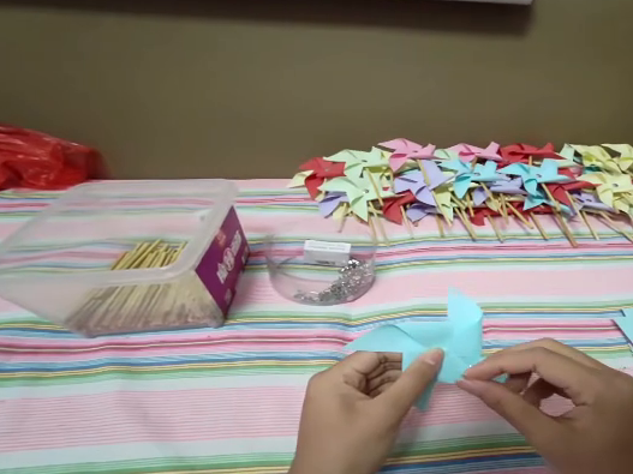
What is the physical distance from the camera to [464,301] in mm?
255

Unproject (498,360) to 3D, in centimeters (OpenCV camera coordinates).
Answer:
(9.8, 9.0, 18.7)

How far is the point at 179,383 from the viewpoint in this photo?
35.8 cm

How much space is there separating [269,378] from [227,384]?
1.33 inches

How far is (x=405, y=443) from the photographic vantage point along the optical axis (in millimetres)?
269

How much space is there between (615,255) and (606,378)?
373mm

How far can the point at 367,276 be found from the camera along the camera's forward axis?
1.518 ft

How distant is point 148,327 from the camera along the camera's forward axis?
0.431 meters

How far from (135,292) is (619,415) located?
0.460m

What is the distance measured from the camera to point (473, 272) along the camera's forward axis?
42.4 cm

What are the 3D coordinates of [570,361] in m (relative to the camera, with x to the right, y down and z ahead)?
(0.128, 0.084, 0.164)

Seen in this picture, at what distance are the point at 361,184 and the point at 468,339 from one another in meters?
0.410

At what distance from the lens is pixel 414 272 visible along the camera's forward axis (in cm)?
44.6

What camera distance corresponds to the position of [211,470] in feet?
0.924

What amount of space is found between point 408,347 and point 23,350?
0.377m

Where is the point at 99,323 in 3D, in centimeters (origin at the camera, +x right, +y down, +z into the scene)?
(-19.8, 11.3, 43.7)

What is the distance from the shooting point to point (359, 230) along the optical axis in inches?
22.35
